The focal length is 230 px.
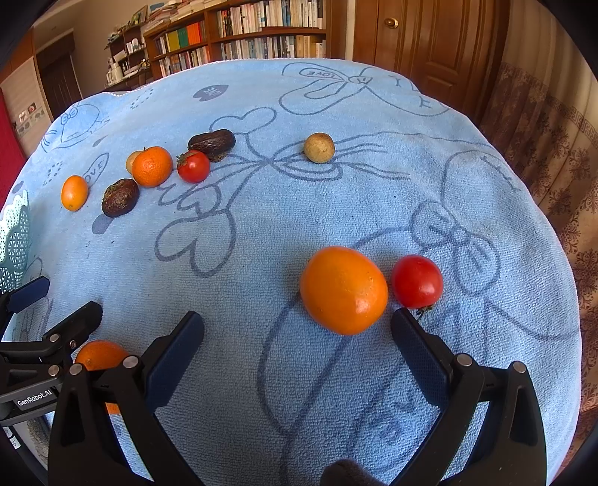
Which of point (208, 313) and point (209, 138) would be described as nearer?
point (208, 313)

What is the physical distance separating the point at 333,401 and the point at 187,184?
185 mm

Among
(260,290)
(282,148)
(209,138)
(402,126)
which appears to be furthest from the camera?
(402,126)

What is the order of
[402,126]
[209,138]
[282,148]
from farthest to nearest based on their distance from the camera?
[402,126], [282,148], [209,138]

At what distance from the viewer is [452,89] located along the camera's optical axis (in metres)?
0.815

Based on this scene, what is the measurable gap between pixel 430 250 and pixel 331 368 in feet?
0.300

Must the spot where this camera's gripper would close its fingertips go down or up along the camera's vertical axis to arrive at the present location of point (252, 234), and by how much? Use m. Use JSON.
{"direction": "up", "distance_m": 0.044}

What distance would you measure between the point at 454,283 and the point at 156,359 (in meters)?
0.151

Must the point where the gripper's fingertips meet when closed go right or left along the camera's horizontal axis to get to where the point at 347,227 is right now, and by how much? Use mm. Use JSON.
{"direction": "right", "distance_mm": 30}

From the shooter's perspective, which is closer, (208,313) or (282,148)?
(208,313)

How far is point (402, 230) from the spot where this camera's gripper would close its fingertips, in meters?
0.083

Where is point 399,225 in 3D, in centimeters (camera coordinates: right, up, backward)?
(6.7, 1.3, -14.0)

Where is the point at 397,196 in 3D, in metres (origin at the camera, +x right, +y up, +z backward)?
(0.074, 0.036, -0.155)

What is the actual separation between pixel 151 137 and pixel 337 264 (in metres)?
0.286

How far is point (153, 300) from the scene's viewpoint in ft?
0.382

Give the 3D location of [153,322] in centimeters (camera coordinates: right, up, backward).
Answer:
(-8.2, -4.3, -10.8)

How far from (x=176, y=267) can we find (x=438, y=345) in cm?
14.4

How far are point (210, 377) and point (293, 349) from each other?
4.4 cm

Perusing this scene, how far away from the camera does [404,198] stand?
0.502 feet

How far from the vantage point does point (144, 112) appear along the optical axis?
29.6 centimetres

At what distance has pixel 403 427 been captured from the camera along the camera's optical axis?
7.3 cm

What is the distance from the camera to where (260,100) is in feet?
0.856

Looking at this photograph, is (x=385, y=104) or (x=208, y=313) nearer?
(x=208, y=313)

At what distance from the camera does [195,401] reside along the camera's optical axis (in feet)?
0.280

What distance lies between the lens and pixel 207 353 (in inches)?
3.96

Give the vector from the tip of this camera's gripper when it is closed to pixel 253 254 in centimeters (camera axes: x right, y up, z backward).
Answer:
(-2.6, 3.2, -0.3)

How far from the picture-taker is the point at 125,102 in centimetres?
34.6
